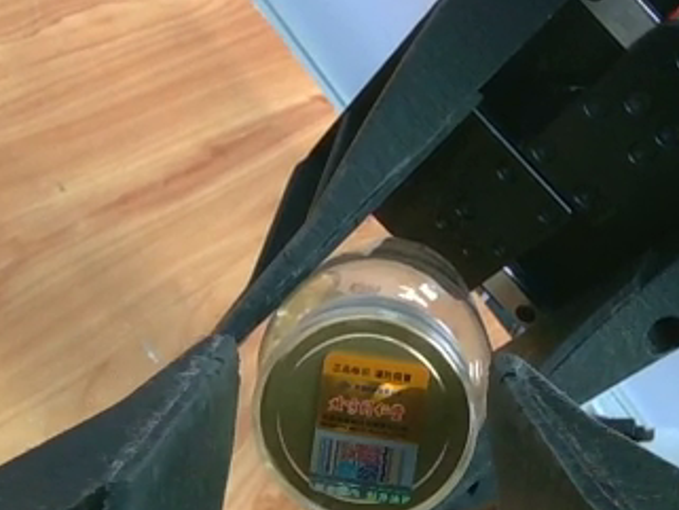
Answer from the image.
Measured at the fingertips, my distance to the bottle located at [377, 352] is 0.4 in.
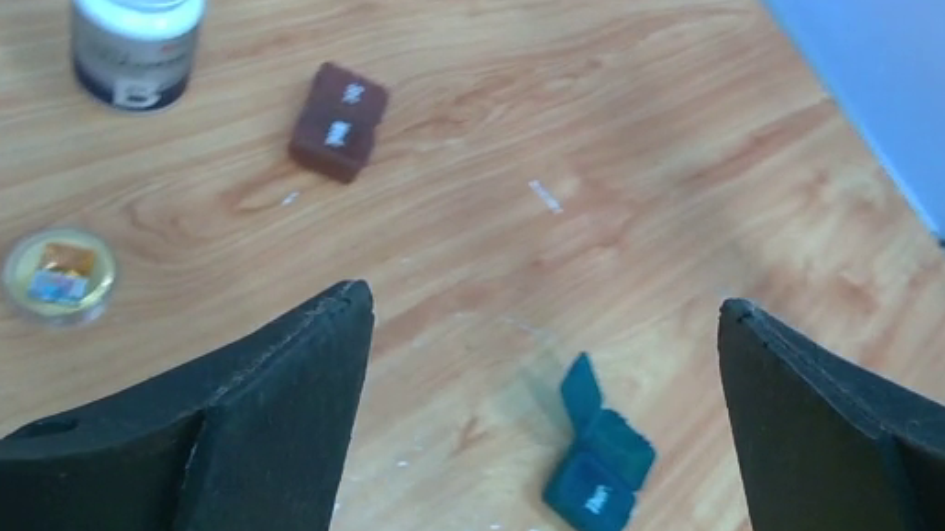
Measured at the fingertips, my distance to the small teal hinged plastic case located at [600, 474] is 9.3 in.
